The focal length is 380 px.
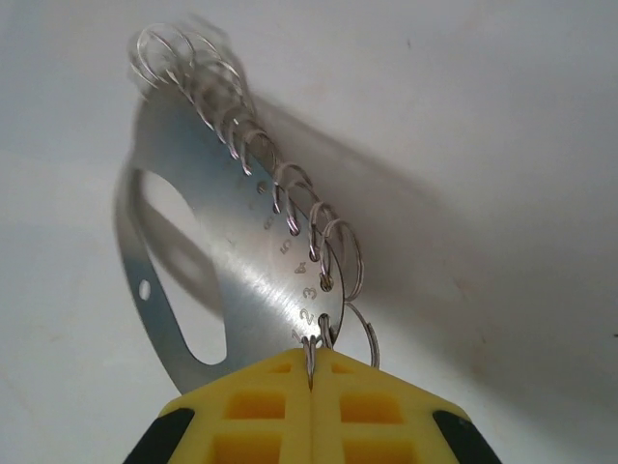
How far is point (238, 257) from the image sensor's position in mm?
136

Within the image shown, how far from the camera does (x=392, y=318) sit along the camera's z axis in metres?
0.125

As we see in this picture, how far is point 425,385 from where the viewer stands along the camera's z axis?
119mm

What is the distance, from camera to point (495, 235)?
0.365 ft

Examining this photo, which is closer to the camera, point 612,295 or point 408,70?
point 612,295

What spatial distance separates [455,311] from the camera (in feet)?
0.380

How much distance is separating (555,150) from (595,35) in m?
0.032

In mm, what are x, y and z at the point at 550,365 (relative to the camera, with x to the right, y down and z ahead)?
(68, 37, 104)

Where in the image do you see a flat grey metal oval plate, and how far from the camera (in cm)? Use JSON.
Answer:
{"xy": [246, 280], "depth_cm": 13.2}

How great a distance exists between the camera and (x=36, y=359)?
0.723ft

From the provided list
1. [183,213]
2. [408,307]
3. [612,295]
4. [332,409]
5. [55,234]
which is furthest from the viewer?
[55,234]

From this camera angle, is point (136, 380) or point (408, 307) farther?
point (136, 380)

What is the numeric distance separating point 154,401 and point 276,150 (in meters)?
0.128

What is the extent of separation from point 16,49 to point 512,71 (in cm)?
28.6

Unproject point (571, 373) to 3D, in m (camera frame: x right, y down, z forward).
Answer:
(0.072, 0.038, 0.102)

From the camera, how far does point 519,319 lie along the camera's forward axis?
0.353 feet

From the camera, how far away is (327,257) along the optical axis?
112mm

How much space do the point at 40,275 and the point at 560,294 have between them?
25.5 cm
